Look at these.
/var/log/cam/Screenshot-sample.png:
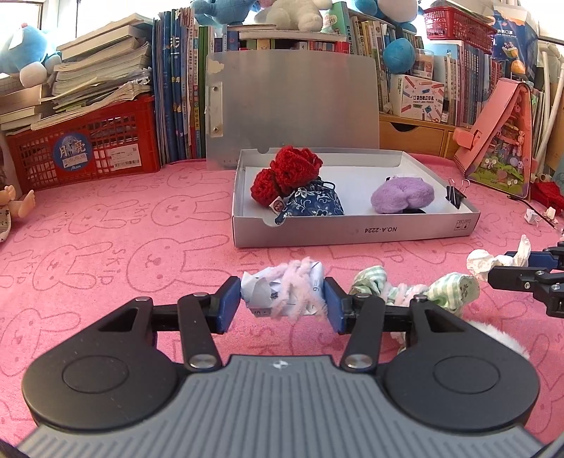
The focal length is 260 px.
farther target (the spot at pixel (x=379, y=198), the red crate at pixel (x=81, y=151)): the red crate at pixel (x=81, y=151)
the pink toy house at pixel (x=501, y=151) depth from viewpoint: 0.394 meters
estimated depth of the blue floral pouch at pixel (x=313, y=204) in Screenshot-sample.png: 0.272 meters
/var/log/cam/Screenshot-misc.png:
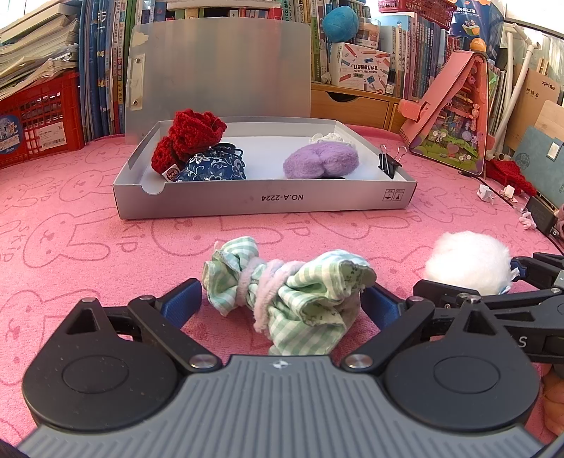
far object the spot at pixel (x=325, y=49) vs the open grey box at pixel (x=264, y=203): the spot at pixel (x=325, y=49)
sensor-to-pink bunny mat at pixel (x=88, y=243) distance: 0.176 meters
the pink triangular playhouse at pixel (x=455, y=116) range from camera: 0.401 meters
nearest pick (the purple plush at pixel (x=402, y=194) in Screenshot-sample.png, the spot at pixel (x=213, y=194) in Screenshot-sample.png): the purple plush at pixel (x=402, y=194) in Screenshot-sample.png
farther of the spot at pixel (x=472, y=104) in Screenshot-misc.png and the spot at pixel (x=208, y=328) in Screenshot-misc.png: the spot at pixel (x=472, y=104) in Screenshot-misc.png
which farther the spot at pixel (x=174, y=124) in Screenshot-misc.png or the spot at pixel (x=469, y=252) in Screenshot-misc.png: the spot at pixel (x=174, y=124) in Screenshot-misc.png
